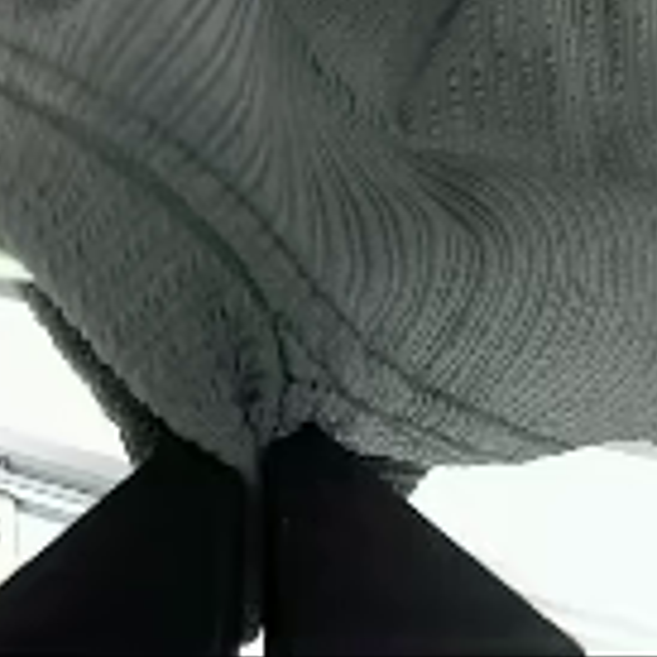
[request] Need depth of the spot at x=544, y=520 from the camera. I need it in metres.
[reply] 0.43
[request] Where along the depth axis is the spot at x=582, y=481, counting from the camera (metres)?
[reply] 0.42
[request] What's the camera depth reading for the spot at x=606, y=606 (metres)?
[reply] 0.44
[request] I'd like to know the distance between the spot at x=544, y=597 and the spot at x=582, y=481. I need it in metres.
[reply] 0.05
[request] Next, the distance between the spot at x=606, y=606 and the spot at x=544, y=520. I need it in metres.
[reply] 0.04
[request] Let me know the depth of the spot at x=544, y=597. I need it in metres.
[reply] 0.44
